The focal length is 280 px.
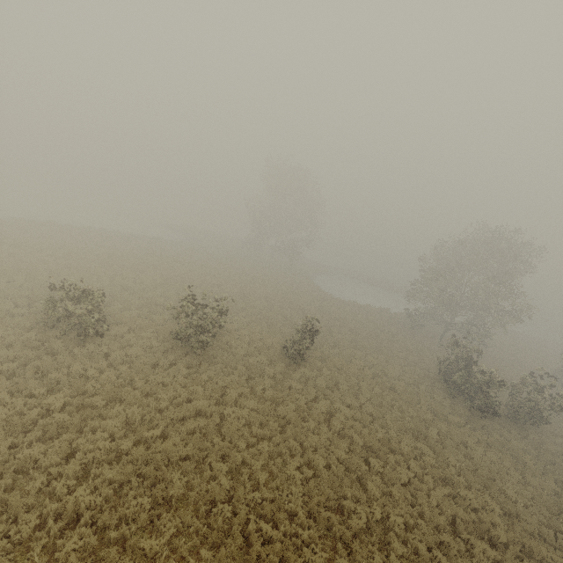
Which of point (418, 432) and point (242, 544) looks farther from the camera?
point (418, 432)

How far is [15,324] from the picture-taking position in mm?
14023

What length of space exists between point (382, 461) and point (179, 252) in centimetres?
3390

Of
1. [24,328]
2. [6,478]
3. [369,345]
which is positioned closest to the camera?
[6,478]

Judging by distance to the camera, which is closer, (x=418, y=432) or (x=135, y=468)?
(x=135, y=468)

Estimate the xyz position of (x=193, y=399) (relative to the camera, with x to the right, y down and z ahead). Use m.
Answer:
(-4.15, 5.55, 13.20)

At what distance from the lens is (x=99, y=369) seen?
1309 cm

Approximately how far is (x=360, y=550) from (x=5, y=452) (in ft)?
36.5

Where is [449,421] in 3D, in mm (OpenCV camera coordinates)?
(10585, 8863, 17781)

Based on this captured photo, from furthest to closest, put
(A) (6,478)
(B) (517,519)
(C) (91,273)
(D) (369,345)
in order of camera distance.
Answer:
1. (D) (369,345)
2. (C) (91,273)
3. (B) (517,519)
4. (A) (6,478)

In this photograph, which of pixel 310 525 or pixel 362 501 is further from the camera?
pixel 362 501

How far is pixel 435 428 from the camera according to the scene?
15938 millimetres

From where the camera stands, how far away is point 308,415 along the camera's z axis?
14.6 metres

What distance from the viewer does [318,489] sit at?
10742 millimetres

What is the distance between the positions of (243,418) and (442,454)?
10.1 metres

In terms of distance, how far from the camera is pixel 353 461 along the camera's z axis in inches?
471

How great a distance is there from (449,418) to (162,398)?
17.3 m

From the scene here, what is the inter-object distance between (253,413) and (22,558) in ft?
25.9
